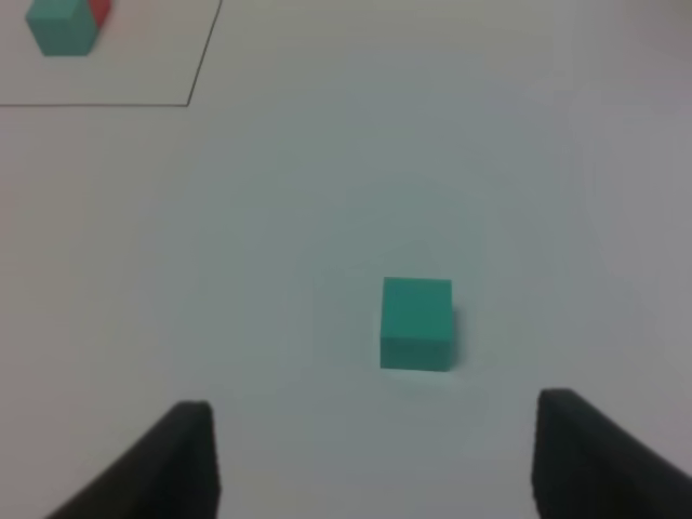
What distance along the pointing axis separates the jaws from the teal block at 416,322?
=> approx. 22.7 centimeters
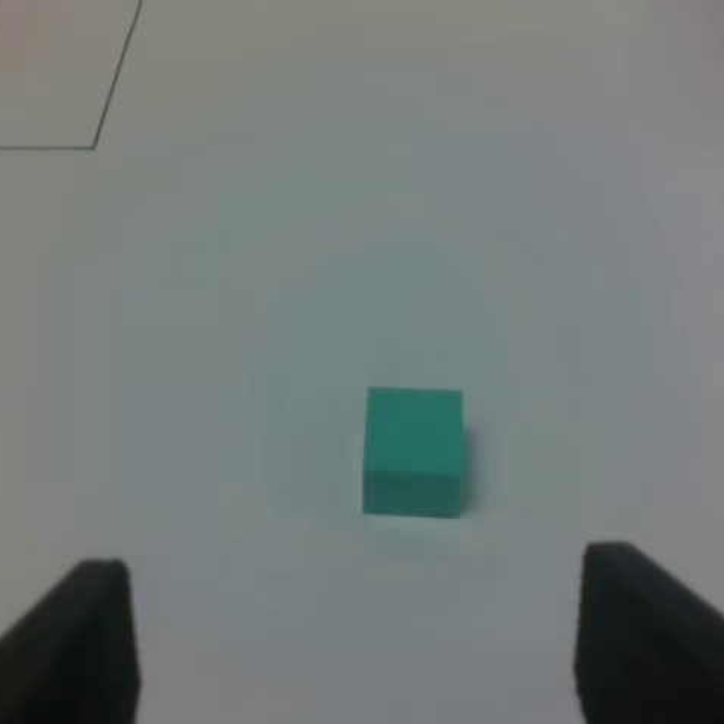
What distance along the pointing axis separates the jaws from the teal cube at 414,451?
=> approx. 22.6 centimeters
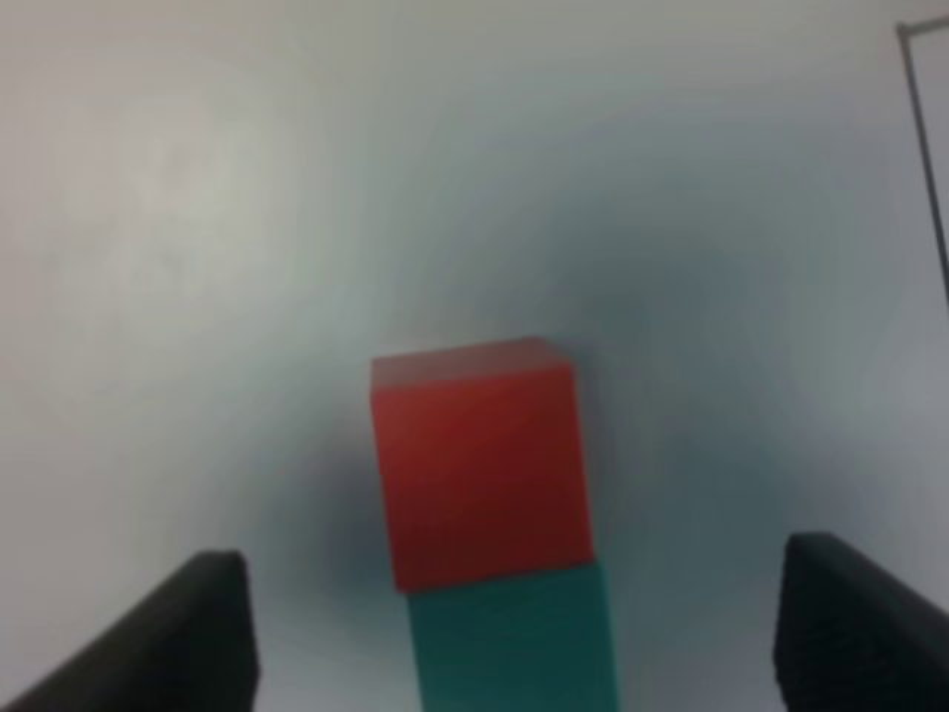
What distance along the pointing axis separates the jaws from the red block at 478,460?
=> approx. 6.1 centimeters
